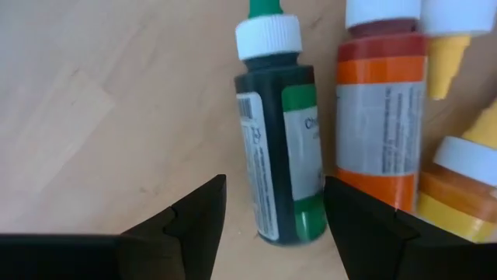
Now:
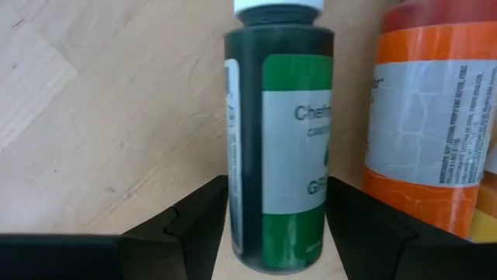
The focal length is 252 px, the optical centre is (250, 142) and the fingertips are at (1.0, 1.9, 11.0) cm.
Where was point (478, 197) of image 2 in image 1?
[421, 183]
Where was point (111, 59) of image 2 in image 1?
[140, 92]
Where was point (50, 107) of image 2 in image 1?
[96, 130]
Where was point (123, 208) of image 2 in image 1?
[151, 204]
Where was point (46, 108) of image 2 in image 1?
[94, 131]
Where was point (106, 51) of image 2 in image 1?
[137, 86]
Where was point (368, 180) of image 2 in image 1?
[336, 173]
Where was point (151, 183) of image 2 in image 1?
[173, 183]
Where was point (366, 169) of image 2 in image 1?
[335, 164]
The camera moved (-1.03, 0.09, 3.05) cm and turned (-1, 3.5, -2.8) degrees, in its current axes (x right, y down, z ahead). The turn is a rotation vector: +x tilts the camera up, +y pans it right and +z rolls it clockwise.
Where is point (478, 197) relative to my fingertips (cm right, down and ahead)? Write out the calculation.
Same point in image 1: (421, 183)
Lens distortion: small
With the camera's turn undone = (421, 183) rotated by (1, -3.5, 2.8) degrees = (397, 185)
Parallax in x = 397 - 478 = -81 px
Pixels from centre = 397 - 250 = 147 px
Depth = (focal length * move right - pixels from centre * move ahead) / parallax = (252 * (-1.03) - 147 * 3.05) / (-81) = (-259.56 - 448.35) / (-81) = -707.91 / (-81) = 8.7 cm
Right of the camera = (x - centre x) * depth / focal length = (478 - 250) * 8.7 / 252 = 7.9 cm
Down from the camera = (y - centre y) * depth / focal length = (197 - 142) * 8.7 / 252 = 1.9 cm
From the fingertips = (right, down, depth) - fingertips = (7.9, 1.9, 8.7) - (1.0, 1.9, 11.0) = (6.9, 0.0, -2.3) cm
Between the fingers? no
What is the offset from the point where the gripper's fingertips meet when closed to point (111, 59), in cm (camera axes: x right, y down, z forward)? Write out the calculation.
Same point in image 1: (140, 92)
Lens distortion: small
With the camera's turn undone = (140, 92) rotated by (1, -3.5, 2.8) degrees = (123, 80)
Parallax in y = 80 - 59 = 21 px
Pixels from centre = 80 - 142 = -62 px
Depth = (focal length * move down - pixels from centre * move ahead) / parallax = (252 * 0.09 - (-62) * 3.05) / 21 = (22.68 - (-189.1)) / 21 = 211.78 / 21 = 10.1 cm
Right of the camera = (x - centre x) * depth / focal length = (111 - 250) * 10.1 / 252 = -5.6 cm
Down from the camera = (y - centre y) * depth / focal length = (59 - 142) * 10.1 / 252 = -3.3 cm
From the fingertips = (right, down, depth) - fingertips = (-5.6, -3.3, 10.1) - (1.0, 1.9, 11.0) = (-6.6, -5.2, -0.9) cm
Between the fingers? no
